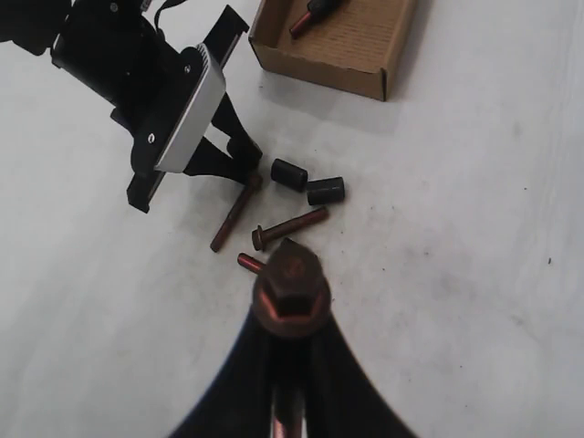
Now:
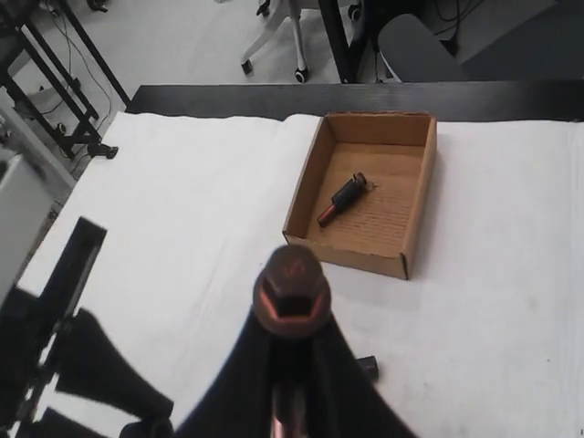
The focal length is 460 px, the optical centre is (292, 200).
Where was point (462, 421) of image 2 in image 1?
[426, 242]
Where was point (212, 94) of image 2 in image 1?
out of view
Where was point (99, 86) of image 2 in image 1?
out of view
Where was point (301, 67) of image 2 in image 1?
out of view
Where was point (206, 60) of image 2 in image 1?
out of view
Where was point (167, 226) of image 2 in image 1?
hidden
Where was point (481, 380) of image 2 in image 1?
[451, 203]
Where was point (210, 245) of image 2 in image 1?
hidden
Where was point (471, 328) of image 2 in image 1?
[448, 153]
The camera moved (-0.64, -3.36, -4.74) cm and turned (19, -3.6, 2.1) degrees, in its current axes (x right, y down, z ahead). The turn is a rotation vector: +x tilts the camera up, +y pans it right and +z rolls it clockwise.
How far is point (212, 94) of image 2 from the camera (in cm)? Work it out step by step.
Match in image 1: out of view, so can't triangulate
Estimated depth ≈ 80.4 cm
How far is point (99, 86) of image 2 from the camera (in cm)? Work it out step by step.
Match in image 1: out of view, so can't triangulate
Estimated depth ≈ 250.4 cm
